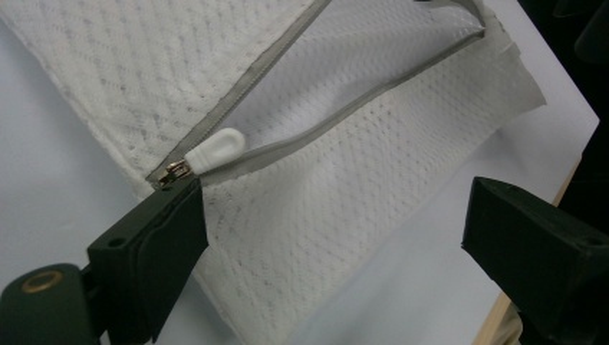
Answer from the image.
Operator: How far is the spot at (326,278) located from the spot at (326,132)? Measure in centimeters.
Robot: about 7.2 cm
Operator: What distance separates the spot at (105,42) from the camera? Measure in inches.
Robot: about 4.0 in
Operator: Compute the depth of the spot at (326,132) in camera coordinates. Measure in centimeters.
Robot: about 16.4 cm
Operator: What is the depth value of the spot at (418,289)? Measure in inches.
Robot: about 6.7 in
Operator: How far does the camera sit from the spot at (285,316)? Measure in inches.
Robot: about 4.6 in
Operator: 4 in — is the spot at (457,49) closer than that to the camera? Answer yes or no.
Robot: no
